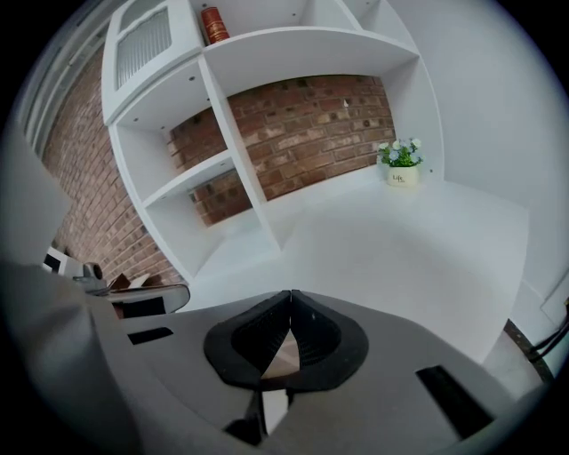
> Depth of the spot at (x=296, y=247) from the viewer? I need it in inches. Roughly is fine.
13 in
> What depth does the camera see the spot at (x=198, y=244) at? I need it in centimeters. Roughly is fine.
40 cm
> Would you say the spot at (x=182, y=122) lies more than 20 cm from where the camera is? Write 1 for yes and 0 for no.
1
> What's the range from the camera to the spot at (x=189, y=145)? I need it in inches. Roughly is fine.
17 in
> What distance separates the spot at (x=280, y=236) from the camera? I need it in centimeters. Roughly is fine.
40 cm
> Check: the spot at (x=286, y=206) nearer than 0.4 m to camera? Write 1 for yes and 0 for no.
0
